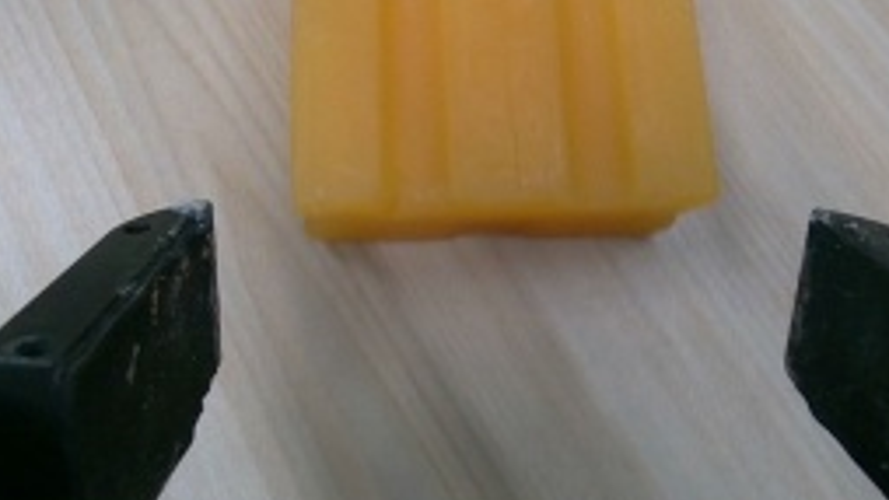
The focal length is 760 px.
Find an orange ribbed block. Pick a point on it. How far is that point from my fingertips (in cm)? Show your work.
Where the fingertips would meet: pixel (489, 232), depth ≈ 11.2 cm
Orange ribbed block: pixel (498, 110), depth ≈ 12.9 cm
Forward = object depth - fingertip depth = 12.9 - 11.2 = 1.7 cm
Right of the fingertips ≈ 0.3 cm
Down from the fingertips ≈ -2.0 cm
Total distance = sqrt(forward^2 + right^2 + down^2) = sqrt(1.7^2 + 0.3^2 + (-2.0)^2) = 2.6 cm
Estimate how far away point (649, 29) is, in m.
0.134
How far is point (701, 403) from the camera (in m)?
0.150
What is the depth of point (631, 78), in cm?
13.2
